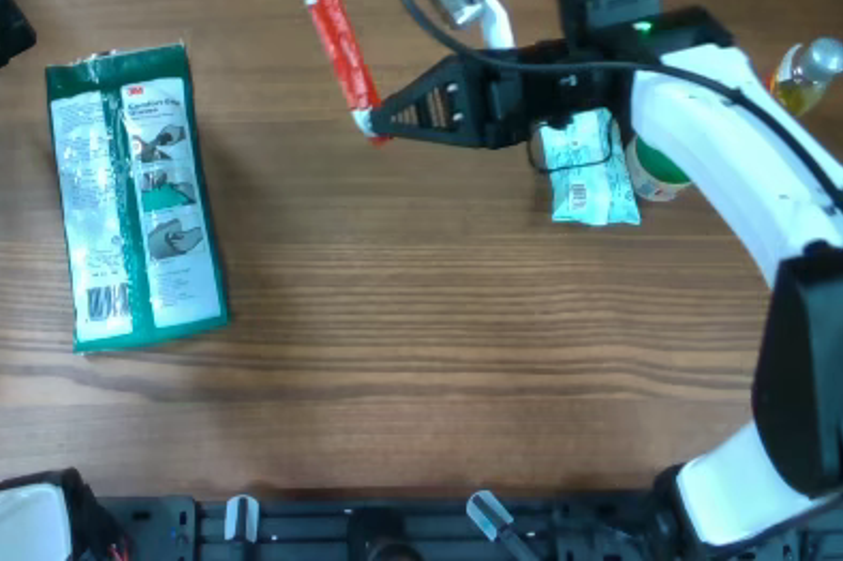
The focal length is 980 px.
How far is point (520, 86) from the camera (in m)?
0.658
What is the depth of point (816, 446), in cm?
45.6
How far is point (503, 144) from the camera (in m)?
0.667
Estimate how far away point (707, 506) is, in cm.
65.2
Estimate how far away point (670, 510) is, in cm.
70.4
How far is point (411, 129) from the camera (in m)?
0.698
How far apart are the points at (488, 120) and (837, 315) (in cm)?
28.5
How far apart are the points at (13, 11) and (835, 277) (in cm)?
55.8
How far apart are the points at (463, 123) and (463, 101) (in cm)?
1.5
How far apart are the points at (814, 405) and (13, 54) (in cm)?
56.9
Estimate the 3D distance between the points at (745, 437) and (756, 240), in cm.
13.7
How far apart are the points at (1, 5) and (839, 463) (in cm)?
59.8
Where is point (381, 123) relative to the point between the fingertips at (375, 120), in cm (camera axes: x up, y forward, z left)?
-0.2, -0.5, -0.4
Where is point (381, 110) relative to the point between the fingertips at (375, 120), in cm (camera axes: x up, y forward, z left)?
0.7, -0.6, -0.4
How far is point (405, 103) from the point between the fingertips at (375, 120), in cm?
2.5
